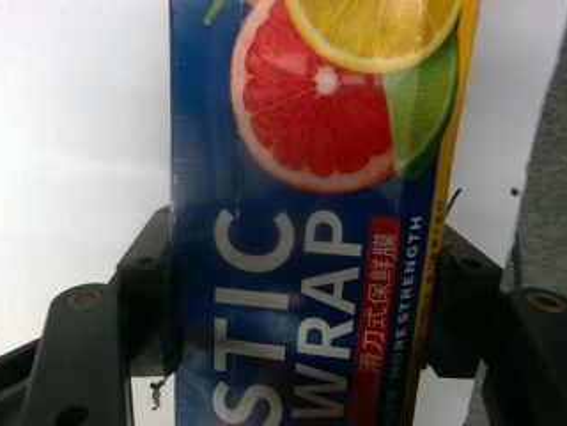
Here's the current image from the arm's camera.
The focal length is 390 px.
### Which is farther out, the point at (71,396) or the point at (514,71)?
The point at (514,71).

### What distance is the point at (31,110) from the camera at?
4.9 in.

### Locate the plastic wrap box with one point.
(302,220)

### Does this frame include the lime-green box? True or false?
False.

